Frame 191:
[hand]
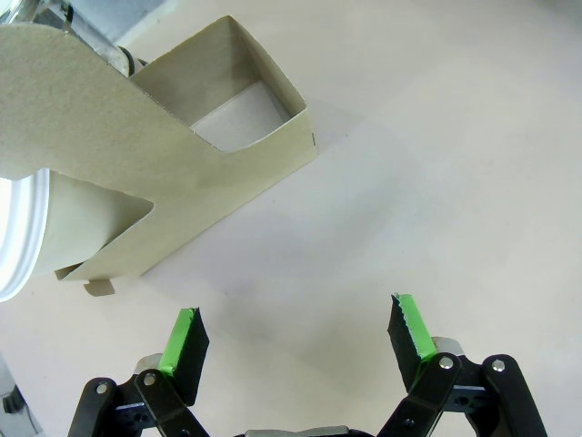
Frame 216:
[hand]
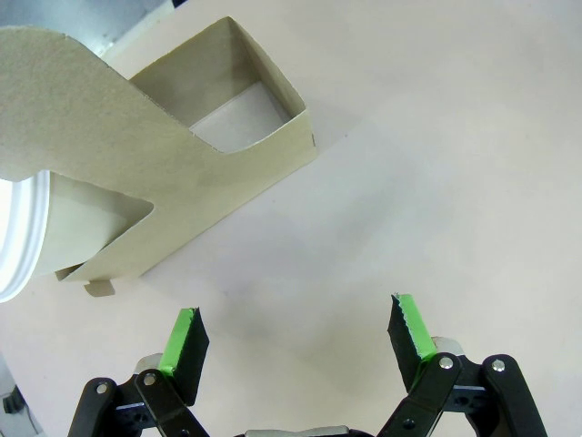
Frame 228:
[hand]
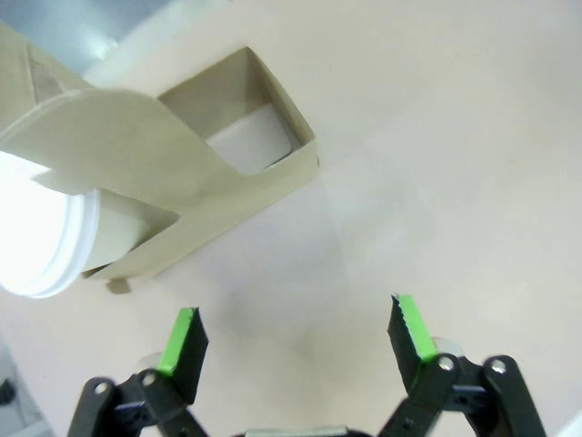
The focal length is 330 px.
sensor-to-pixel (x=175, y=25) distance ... 48.9 inches.
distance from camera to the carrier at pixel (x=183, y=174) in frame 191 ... 6.4 inches.
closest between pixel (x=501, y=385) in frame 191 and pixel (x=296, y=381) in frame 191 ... Pixel (x=501, y=385) in frame 191.
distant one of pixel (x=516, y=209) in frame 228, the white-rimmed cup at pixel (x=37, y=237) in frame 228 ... Pixel (x=516, y=209) in frame 228.
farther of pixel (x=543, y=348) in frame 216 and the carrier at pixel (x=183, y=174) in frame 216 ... Pixel (x=543, y=348) in frame 216.
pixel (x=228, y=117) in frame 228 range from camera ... 10.9 inches.
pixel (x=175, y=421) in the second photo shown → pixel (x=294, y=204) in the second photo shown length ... 7.4 inches.
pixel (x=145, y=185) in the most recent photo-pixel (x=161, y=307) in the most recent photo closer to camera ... Pixel (x=145, y=185) in the most recent photo.
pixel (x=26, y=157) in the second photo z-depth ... 3.5 inches.
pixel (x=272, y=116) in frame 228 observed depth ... 11.3 inches.
